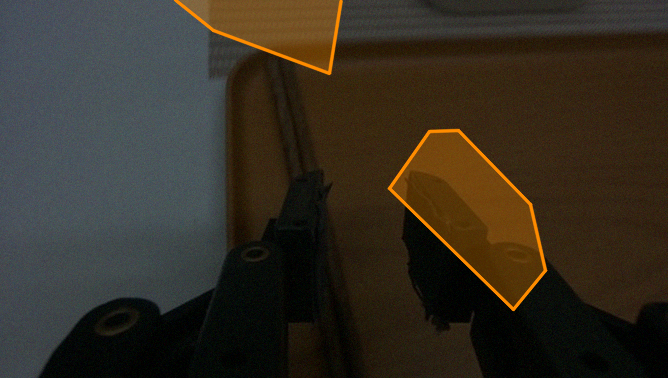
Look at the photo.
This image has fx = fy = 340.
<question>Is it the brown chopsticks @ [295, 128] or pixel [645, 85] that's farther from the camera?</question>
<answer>pixel [645, 85]</answer>
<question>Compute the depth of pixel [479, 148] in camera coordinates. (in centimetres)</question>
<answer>18.1</answer>
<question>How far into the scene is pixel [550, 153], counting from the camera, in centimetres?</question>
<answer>18.4</answer>
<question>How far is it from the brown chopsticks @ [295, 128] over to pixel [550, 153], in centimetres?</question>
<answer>13.8</answer>
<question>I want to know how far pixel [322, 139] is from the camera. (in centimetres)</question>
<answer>17.5</answer>
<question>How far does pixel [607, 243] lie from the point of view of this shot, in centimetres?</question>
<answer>15.7</answer>
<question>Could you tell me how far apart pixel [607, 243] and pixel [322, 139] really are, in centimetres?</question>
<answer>14.3</answer>
